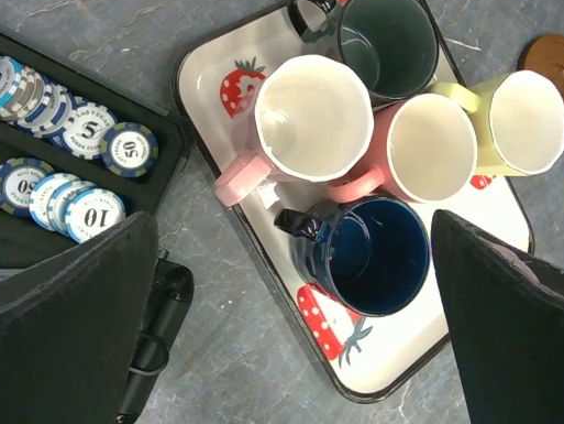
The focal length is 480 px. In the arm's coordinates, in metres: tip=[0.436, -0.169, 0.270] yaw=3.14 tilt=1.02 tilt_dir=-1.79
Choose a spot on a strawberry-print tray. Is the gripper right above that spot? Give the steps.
Strawberry-print tray: at (373, 351)
Going straight down, the gripper lands at: (190, 214)
Offset right in the picture ~ 0.169 m
Offset up in the picture ~ -0.129 m
Picture right, in the arm's axes = (cos(yaw), sin(yaw)) = (cos(3.14), sin(3.14)) = (-1.000, 0.002)
Picture up, in the arm's axes = (-sin(yaw), cos(yaw)) = (-0.002, -1.000)
Move = offset right * picture right + offset up * picture up = 0.169 * (-1.000, 0.002) + (-0.129) * (-0.002, -1.000) = (-0.169, 0.129) m
Target = tip + move = (0.436, -0.169) + (-0.169, 0.129) = (0.267, -0.040) m
Length of the move = sqrt((-0.169)**2 + 0.129**2) = 0.213 m
Lined up (within 0.02 m)? 0.213 >= 0.02, so no
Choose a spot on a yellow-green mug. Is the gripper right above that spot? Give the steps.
Yellow-green mug: at (515, 107)
Going straight down, the gripper lands at: (190, 214)
Offset right in the picture ~ 0.261 m
Offset up in the picture ~ 0.088 m
Picture right, in the arm's axes = (cos(yaw), sin(yaw)) = (cos(3.14), sin(3.14)) = (-1.000, 0.002)
Picture up, in the arm's axes = (-sin(yaw), cos(yaw)) = (-0.002, -1.000)
Move = offset right * picture right + offset up * picture up = 0.261 * (-1.000, 0.002) + 0.088 * (-0.002, -1.000) = (-0.261, -0.087) m
Target = tip + move = (0.436, -0.169) + (-0.261, -0.087) = (0.175, -0.256) m
Length of the move = sqrt((-0.261)**2 + (-0.087)**2) = 0.275 m
Lined up (within 0.02 m)? 0.275 >= 0.02, so no
